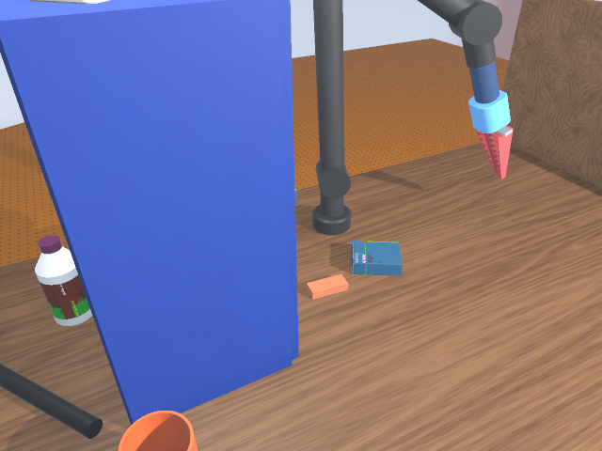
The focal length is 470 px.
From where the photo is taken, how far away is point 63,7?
1.247 ft

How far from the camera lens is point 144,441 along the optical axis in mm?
528

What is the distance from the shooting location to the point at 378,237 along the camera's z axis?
951 millimetres

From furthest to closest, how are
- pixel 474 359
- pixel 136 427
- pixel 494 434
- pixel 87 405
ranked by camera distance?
pixel 474 359
pixel 87 405
pixel 494 434
pixel 136 427

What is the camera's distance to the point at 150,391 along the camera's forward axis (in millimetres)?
576

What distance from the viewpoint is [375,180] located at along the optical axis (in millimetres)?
1151

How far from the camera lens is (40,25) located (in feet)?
1.135

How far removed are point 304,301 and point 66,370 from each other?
1.219 feet

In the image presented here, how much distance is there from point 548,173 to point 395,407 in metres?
0.821

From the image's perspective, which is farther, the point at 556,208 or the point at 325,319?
the point at 556,208

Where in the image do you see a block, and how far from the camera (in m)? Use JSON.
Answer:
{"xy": [326, 287], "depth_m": 0.805}

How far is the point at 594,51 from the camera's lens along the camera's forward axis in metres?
1.040

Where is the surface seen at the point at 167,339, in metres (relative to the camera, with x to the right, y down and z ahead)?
(-0.154, 0.133, 0.549)

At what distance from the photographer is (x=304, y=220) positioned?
100.8 centimetres

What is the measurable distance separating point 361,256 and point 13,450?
582mm

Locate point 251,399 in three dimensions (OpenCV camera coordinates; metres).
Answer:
(-0.066, 0.235, 0.637)

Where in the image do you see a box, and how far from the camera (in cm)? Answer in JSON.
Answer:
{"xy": [376, 258], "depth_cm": 84.9}

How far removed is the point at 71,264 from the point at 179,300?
28.4 cm

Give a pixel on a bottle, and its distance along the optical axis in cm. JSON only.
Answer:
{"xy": [61, 283], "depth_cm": 71.2}

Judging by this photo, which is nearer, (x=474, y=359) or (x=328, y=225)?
(x=474, y=359)
